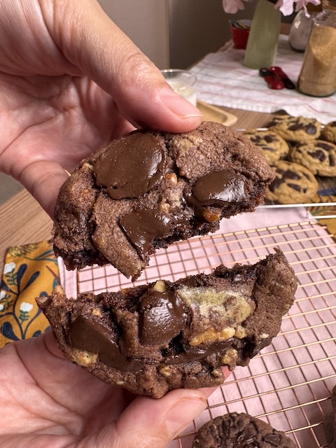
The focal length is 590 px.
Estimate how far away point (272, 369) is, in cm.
28.9
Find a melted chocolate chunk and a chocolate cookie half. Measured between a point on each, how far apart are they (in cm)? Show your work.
Melted chocolate chunk: at (130, 166), depth ≈ 21.0 cm
Chocolate cookie half: at (173, 326), depth ≈ 20.6 cm
Difference across the image ≈ 5.8 cm
Depth difference = 21.0 - 20.6 = 0.4 cm
Total distance = √(difference across the image² + depth difference²) = √(5.8² + 0.4²) = 5.8 cm
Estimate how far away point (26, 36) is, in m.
0.256
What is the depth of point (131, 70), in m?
0.230
